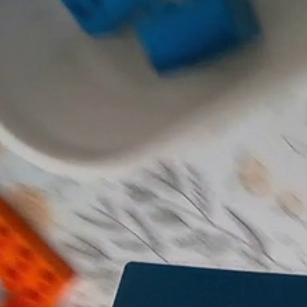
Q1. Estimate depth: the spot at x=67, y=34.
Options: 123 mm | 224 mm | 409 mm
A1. 224 mm

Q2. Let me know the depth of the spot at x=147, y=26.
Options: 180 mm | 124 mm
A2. 180 mm

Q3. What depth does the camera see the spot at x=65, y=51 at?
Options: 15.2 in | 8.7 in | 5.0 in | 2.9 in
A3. 8.7 in

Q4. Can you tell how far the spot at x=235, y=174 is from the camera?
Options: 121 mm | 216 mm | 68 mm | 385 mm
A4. 216 mm

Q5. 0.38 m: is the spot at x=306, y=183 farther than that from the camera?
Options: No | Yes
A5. No

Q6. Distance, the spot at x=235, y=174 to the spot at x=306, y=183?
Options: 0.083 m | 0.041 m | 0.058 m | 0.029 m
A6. 0.029 m

